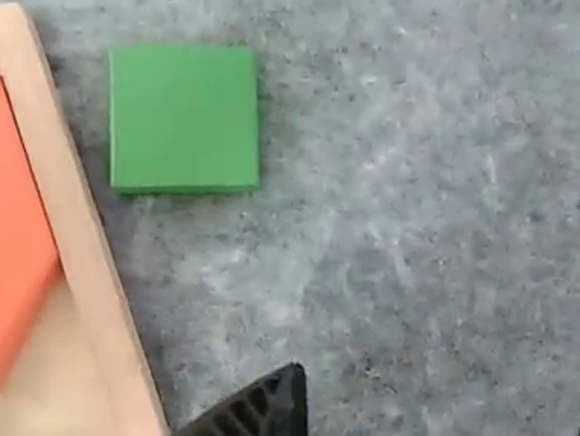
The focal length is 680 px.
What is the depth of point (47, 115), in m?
0.168
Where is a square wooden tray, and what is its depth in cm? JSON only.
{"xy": [93, 256], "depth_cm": 16.3}
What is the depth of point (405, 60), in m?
0.186
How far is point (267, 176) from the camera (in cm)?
17.8
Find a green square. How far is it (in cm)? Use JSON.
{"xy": [181, 118], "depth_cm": 16.9}
